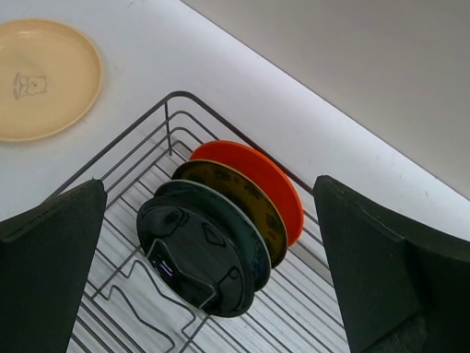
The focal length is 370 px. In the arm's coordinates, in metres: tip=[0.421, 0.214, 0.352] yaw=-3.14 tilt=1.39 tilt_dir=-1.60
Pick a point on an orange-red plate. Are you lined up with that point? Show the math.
Orange-red plate: pixel (233, 154)
Going straight down, the gripper lands at: (170, 284)
Gap right in the picture ≈ 0.052 m
Gap up in the picture ≈ 0.114 m
Picture right, in the arm's axes = (cos(yaw), sin(yaw)) = (cos(-3.14), sin(-3.14)) = (-1.000, -0.002)
Picture up, in the arm's axes = (-sin(yaw), cos(yaw)) = (0.002, -1.000)
Move = gap right × picture right + gap up × picture up = 0.052 × (-1.000, -0.002) + 0.114 × (0.002, -1.000) = (-0.052, -0.114) m
Target = tip + move = (0.421, 0.214) + (-0.052, -0.114) = (0.369, 0.100) m
Distance to move = √((-0.052)² + (-0.114)²) = 0.125 m
Lined up (within 0.02 m)? 0.125 ≥ 0.02, so no
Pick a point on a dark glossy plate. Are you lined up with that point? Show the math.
Dark glossy plate: pixel (194, 255)
Going straight down, the gripper lands at: (170, 284)
Gap right in the picture ≈ 0.021 m
Gap up in the picture ≈ 0.022 m
Picture right, in the arm's axes = (cos(yaw), sin(yaw)) = (cos(-3.14), sin(-3.14)) = (-1.000, -0.002)
Picture up, in the arm's axes = (-sin(yaw), cos(yaw)) = (0.002, -1.000)
Move = gap right × picture right + gap up × picture up = 0.021 × (-1.000, -0.002) + 0.022 × (0.002, -1.000) = (-0.021, -0.022) m
Target = tip + move = (0.421, 0.214) + (-0.021, -0.022) = (0.400, 0.192) m
Distance to move = √((-0.021)² + (-0.022)²) = 0.030 m
Lined up (within 0.02 m)? 0.030 ≥ 0.02, so no
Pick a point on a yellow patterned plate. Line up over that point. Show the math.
Yellow patterned plate: pixel (213, 174)
Going straight down, the gripper lands at: (170, 284)
Gap right in the picture ≈ 0.034 m
Gap up in the picture ≈ 0.097 m
Picture right, in the arm's axes = (cos(yaw), sin(yaw)) = (cos(-3.14), sin(-3.14)) = (-1.000, -0.002)
Picture up, in the arm's axes = (-sin(yaw), cos(yaw)) = (0.002, -1.000)
Move = gap right × picture right + gap up × picture up = 0.034 × (-1.000, -0.002) + 0.097 × (0.002, -1.000) = (-0.034, -0.097) m
Target = tip + move = (0.421, 0.214) + (-0.034, -0.097) = (0.387, 0.117) m
Distance to move = √((-0.034)² + (-0.097)²) = 0.103 m
Lined up before the move (within 0.02 m)? 0.103 ≥ 0.02, so no
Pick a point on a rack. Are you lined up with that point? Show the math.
Rack: pixel (131, 315)
Going straight down, the gripper lands at: (170, 284)
Gap right in the picture ≈ -0.040 m
Gap up in the picture ≈ -0.029 m
Picture right, in the arm's axes = (cos(yaw), sin(yaw)) = (cos(-3.14), sin(-3.14)) = (-1.000, -0.002)
Picture up, in the arm's axes = (-sin(yaw), cos(yaw)) = (0.002, -1.000)
Move = gap right × picture right + gap up × picture up = -0.040 × (-1.000, -0.002) + (-0.029) × (0.002, -1.000) = (0.040, 0.029) m
Target = tip + move = (0.421, 0.214) + (0.040, 0.029) = (0.461, 0.243) m
Distance to move = √(0.040² + 0.029²) = 0.049 m
Lined up (within 0.02 m)? 0.049 ≥ 0.02, so no
